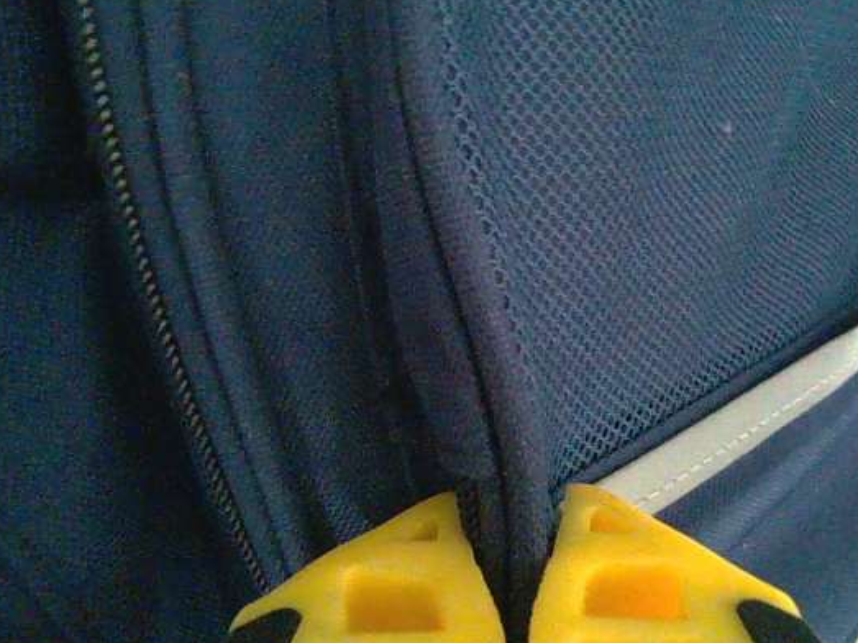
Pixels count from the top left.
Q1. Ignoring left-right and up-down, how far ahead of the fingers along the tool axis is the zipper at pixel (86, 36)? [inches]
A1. Around 0.5 in

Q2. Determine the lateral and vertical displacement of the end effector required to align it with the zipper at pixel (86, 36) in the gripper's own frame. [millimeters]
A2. Left: 52 mm; up: 67 mm

